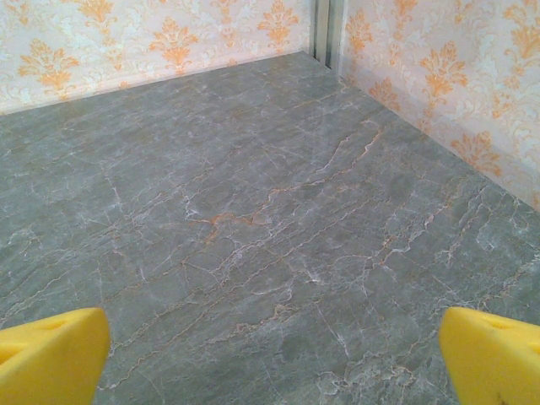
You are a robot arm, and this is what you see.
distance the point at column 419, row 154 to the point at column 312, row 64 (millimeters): 216
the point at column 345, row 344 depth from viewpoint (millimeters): 169
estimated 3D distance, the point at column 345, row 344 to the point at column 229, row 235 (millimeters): 100
